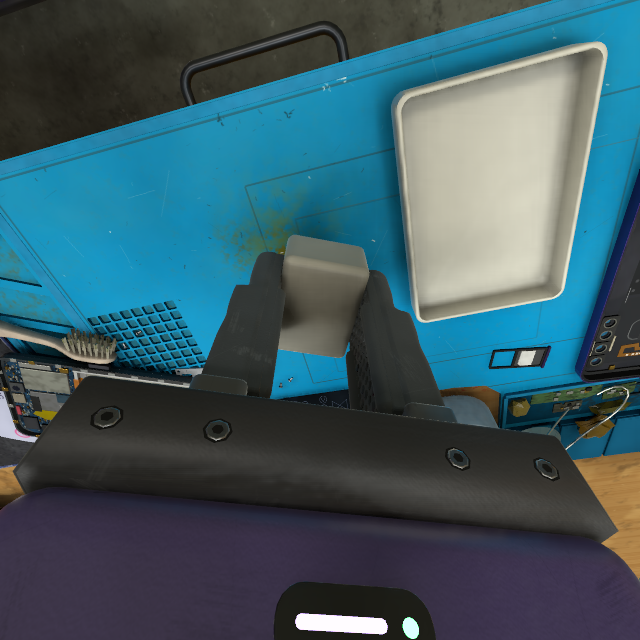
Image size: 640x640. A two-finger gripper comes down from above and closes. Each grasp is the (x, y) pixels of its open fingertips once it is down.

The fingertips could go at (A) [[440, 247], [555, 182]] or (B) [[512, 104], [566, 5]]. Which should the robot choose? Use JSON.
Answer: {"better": "B", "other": "too_narrow"}

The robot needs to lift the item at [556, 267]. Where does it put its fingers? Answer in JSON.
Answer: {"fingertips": [[354, 247], [459, 181]]}

